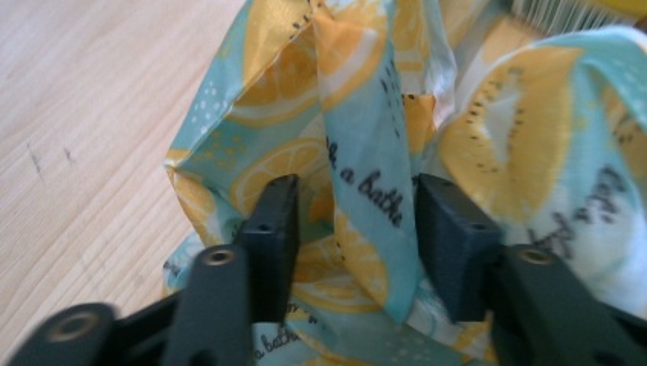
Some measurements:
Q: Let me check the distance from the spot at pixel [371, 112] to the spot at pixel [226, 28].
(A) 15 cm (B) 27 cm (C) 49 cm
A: A
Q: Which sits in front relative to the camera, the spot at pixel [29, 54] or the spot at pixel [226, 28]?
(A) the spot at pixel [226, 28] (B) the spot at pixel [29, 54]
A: A
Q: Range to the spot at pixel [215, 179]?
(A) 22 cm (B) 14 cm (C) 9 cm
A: C
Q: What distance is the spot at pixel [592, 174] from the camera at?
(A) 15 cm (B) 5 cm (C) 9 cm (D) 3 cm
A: C
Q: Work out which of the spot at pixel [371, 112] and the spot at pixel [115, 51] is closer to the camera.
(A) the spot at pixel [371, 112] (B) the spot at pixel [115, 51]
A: A
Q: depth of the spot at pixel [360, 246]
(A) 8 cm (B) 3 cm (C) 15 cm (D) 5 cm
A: A
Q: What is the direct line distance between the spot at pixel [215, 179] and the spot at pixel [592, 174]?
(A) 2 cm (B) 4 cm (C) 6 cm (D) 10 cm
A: D
